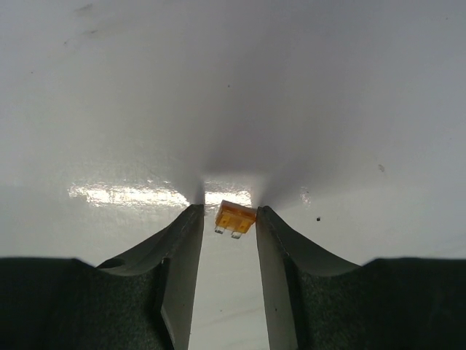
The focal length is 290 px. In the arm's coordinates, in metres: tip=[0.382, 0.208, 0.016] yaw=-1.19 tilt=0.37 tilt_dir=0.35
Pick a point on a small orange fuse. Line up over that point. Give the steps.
Small orange fuse: pixel (235, 218)
Going straight down, the gripper lands at: (224, 211)
Offset right in the picture: about 0.006 m
Offset up in the picture: about -0.004 m
Picture right, in the arm's axes = (cos(yaw), sin(yaw)) = (cos(-1.19), sin(-1.19)) = (0.372, -0.928)
Picture up, in the arm's axes = (-sin(yaw), cos(yaw)) = (0.928, 0.372)
Move = offset right * picture right + offset up * picture up = 0.006 * (0.372, -0.928) + (-0.004) * (0.928, 0.372) = (-0.001, -0.007) m
New position = tip + move = (0.382, 0.208) + (-0.001, -0.007) = (0.381, 0.201) m
Distance to move = sqrt((-0.001)^2 + (-0.007)^2) = 0.007 m
Lined up before the move (within 0.02 m)? 0.007 < 0.02, so yes
